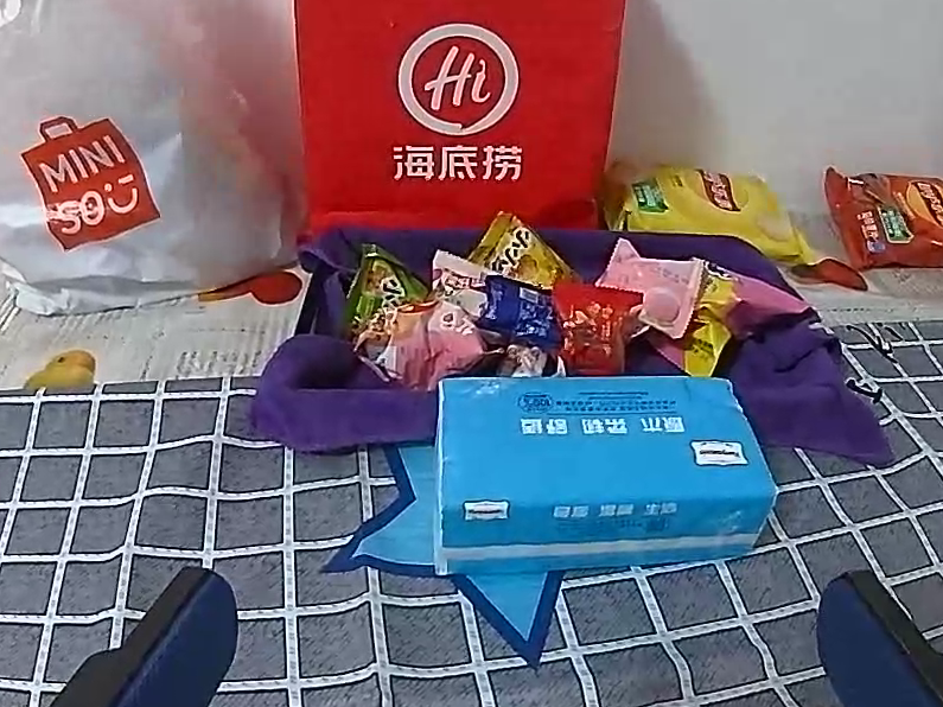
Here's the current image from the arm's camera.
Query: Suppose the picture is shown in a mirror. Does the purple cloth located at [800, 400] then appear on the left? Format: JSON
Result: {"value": "yes"}
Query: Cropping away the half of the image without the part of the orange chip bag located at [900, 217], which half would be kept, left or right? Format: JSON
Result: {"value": "right"}
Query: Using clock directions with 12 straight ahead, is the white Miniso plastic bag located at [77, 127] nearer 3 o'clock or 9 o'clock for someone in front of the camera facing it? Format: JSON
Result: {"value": "3 o'clock"}
